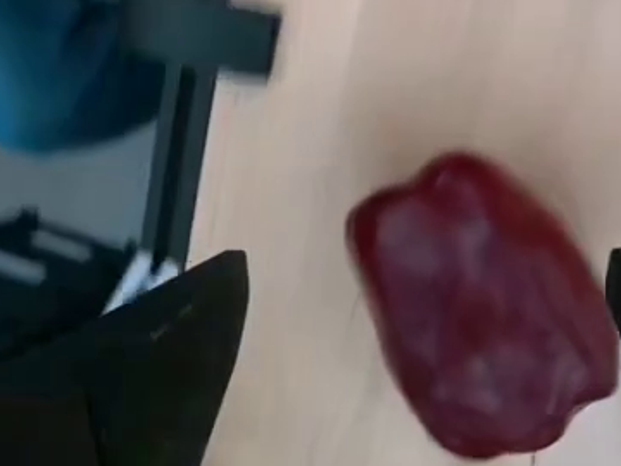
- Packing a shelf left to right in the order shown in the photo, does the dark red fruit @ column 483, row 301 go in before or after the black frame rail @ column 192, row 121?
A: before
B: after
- B
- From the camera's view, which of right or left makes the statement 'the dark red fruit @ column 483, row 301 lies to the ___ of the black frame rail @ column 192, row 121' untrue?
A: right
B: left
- B
